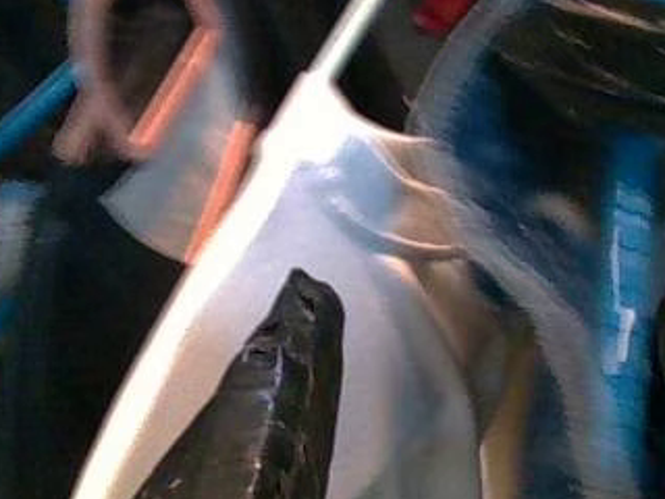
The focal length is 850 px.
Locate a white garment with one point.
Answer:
(362, 356)

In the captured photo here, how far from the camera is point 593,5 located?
0.516 feet

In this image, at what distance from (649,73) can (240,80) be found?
22.3 cm

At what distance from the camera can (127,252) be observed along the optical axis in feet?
1.02

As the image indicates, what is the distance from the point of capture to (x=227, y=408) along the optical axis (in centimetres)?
7.9

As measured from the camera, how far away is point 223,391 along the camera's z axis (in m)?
0.08

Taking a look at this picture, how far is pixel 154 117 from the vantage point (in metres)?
0.32

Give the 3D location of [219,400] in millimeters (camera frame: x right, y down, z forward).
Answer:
(-10, 14, 80)

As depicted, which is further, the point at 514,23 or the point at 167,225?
the point at 167,225

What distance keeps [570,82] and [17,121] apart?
20.7 centimetres

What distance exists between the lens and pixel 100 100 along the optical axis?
30.0cm

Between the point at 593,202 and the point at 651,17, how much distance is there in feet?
0.13

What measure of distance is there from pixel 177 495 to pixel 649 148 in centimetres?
13.1

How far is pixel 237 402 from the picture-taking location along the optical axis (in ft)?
0.26

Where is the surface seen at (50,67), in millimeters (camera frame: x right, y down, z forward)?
(-103, -67, 316)

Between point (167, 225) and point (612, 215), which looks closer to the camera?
point (612, 215)

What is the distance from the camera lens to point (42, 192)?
29.5cm
